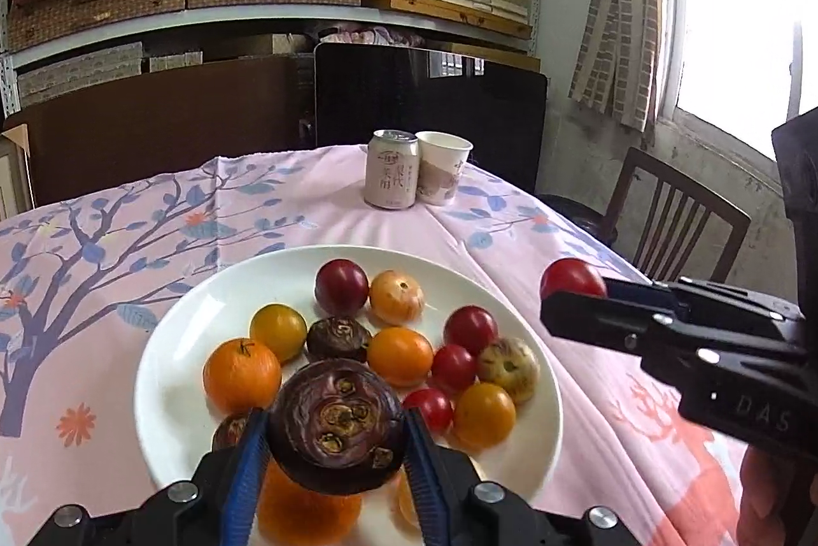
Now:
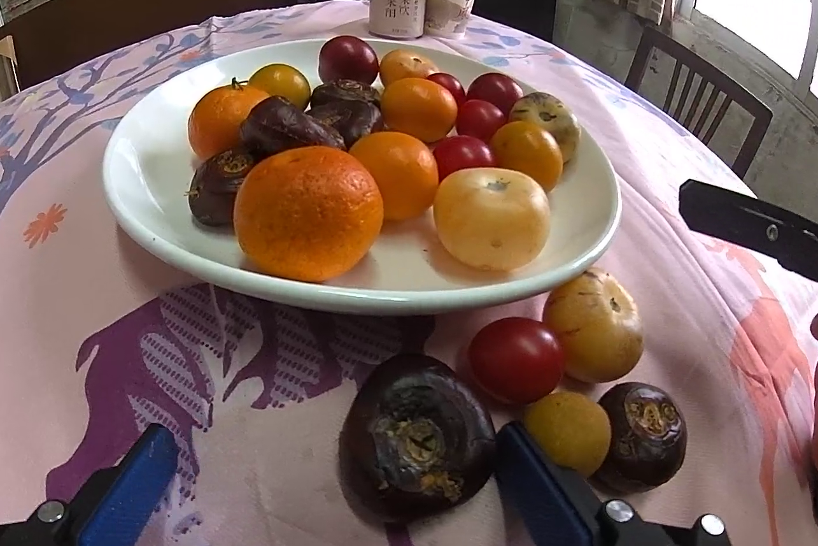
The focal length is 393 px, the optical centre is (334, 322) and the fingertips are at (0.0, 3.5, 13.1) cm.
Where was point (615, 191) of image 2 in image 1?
[559, 429]
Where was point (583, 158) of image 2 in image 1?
[539, 396]
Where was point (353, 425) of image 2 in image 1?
out of view
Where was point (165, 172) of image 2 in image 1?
[185, 410]
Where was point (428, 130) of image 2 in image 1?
[405, 380]
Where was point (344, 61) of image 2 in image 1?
[337, 288]
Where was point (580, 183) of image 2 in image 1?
[532, 422]
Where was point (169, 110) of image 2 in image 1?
[184, 336]
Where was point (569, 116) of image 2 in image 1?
[529, 362]
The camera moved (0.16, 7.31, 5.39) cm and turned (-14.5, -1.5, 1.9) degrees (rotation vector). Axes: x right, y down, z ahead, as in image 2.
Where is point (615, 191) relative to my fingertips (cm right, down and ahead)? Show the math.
Match in image 1: (559, 429)
Lens distortion: too large to triangulate
Depth by eye ≈ 13.6 cm
Right of the camera ≈ 12.7 cm
Down from the camera ≈ -5.9 cm
From the fingertips = (right, down, depth) − fingertips = (12.7, -5.9, 13.6) − (0.0, 3.5, 13.1) = (12.7, -9.4, 0.5) cm
Between the fingers? no
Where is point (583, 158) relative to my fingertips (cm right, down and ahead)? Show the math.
Match in image 1: (539, 396)
Lens distortion: too large to triangulate
Depth by eye ≈ 16.5 cm
Right of the camera ≈ 13.3 cm
Down from the camera ≈ -8.7 cm
From the fingertips = (right, down, depth) − fingertips = (13.3, -8.7, 16.5) − (0.0, 3.5, 13.1) = (13.3, -12.2, 3.4) cm
Between the fingers? no
